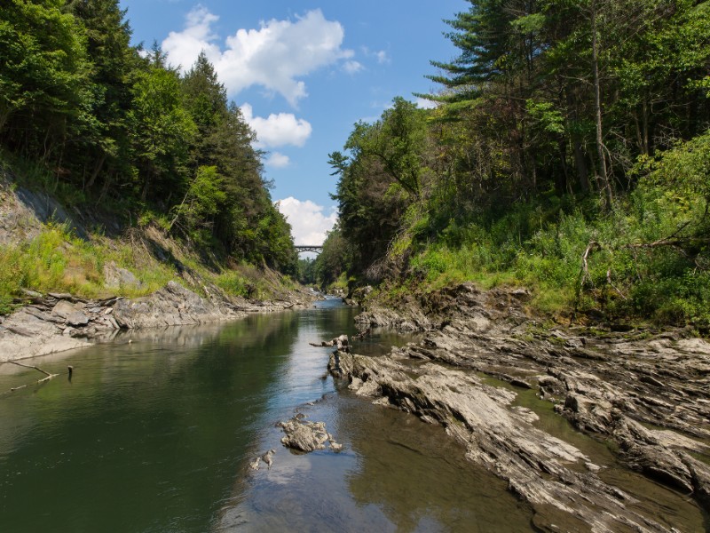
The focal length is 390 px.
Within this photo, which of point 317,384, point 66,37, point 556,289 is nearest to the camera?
point 317,384

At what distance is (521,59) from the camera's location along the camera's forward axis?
91.7ft

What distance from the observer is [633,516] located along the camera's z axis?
565 centimetres

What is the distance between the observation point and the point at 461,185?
3447cm

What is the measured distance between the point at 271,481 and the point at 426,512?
9.63 ft

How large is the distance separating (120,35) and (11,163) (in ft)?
46.5

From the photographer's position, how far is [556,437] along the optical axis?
849cm

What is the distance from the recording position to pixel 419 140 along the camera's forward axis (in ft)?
137

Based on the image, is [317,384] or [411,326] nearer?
[317,384]

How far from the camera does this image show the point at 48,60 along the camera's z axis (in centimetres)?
2256

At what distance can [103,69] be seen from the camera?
30.8 metres

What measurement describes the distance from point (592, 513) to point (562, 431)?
3.32 m

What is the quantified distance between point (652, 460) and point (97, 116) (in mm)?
37657

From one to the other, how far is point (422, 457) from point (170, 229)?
41.8m

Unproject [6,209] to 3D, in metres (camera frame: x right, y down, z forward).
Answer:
(-19.98, -3.28, 22.16)

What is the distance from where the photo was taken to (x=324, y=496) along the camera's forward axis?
6793mm

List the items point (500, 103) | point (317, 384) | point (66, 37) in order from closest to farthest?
point (317, 384) → point (66, 37) → point (500, 103)

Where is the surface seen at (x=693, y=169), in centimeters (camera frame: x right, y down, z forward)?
(1206, -346, 1377)

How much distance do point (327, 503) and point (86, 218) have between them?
32.1 metres

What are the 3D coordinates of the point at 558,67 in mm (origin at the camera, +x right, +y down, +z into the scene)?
(12044, -11782, 22844)

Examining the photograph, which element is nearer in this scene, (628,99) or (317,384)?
(317,384)

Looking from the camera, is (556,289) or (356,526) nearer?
(356,526)

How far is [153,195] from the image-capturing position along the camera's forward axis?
4447 centimetres
